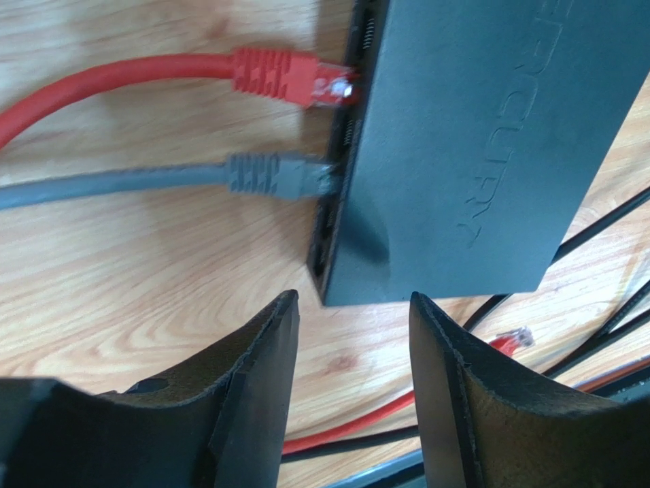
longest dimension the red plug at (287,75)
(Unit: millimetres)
Around 32 millimetres long.
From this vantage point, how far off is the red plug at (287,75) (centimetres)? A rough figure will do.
It's 12 centimetres away.
